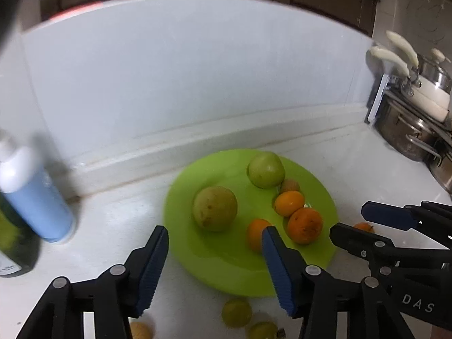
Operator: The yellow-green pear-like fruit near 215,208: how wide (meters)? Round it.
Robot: approx. 0.05 m
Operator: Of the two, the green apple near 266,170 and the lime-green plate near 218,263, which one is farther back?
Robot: the green apple
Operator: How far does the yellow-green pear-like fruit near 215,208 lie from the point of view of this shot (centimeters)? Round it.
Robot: approx. 21 cm
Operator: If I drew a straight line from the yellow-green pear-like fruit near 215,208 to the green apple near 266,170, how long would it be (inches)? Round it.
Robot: approx. 4 in
